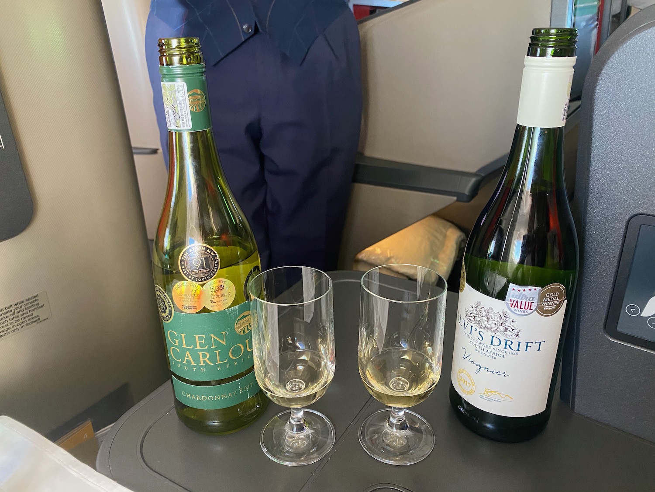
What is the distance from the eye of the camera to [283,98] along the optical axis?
30.9 inches

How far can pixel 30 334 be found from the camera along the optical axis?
1.64 ft

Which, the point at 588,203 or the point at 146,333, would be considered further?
the point at 146,333

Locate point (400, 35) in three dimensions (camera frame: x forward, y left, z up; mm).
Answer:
(829, -124, 356)

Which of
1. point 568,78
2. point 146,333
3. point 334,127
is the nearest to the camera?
point 568,78

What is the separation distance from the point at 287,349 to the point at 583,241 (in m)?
0.27

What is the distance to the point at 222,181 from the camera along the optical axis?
1.51 ft

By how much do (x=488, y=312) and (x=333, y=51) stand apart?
548 millimetres

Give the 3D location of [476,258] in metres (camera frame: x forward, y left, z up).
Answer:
(0.45, -0.14, -0.01)

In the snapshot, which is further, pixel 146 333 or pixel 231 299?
pixel 146 333

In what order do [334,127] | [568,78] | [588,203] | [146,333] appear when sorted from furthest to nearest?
1. [334,127]
2. [146,333]
3. [588,203]
4. [568,78]

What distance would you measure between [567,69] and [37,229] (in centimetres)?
49

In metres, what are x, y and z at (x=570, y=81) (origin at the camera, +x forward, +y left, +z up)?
(0.34, -0.17, 0.11)

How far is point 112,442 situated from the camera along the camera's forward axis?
1.47 ft

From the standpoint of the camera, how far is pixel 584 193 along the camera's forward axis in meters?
0.41

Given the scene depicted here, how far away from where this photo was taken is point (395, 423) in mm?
442

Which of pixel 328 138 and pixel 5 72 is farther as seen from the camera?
pixel 328 138

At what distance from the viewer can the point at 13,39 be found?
44 cm

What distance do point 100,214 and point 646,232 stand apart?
0.53 metres

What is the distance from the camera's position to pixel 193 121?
37cm

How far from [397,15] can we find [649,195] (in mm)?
578

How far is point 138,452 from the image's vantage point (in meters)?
0.44

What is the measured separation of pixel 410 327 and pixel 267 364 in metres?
0.13
